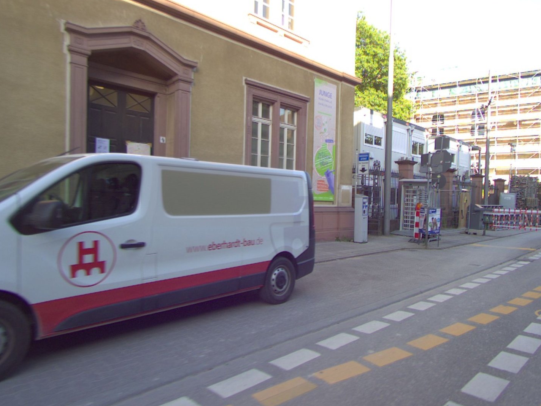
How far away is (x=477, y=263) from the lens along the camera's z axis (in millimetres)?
9268

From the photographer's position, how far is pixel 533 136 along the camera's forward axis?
1929 inches

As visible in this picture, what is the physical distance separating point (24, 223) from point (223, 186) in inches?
81.6

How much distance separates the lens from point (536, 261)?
32.1 ft

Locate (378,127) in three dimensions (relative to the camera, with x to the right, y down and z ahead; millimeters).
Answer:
(5370, -3586, 18537)

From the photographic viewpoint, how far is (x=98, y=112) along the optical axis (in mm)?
8917

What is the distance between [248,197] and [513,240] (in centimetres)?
1460

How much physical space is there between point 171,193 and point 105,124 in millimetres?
5848

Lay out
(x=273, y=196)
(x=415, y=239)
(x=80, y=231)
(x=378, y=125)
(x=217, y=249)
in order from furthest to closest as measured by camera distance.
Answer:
(x=378, y=125) → (x=415, y=239) → (x=273, y=196) → (x=217, y=249) → (x=80, y=231)

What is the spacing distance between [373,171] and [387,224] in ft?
7.42

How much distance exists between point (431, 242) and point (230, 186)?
36.0 ft

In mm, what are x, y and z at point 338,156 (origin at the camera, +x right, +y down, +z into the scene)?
(2486, -1640, 13710)

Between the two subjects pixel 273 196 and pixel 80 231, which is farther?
pixel 273 196

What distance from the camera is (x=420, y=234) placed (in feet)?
46.2

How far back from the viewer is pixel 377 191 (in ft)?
53.3

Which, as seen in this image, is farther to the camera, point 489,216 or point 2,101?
point 489,216

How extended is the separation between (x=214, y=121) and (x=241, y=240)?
19.3ft

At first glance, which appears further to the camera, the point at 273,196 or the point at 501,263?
the point at 501,263

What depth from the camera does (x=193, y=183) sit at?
168 inches

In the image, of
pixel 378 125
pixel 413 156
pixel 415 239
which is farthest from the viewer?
pixel 413 156

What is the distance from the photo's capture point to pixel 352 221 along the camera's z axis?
14039mm

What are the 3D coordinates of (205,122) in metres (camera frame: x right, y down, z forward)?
(-1.69, -2.03, 9.92)

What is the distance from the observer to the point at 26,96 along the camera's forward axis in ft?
23.8
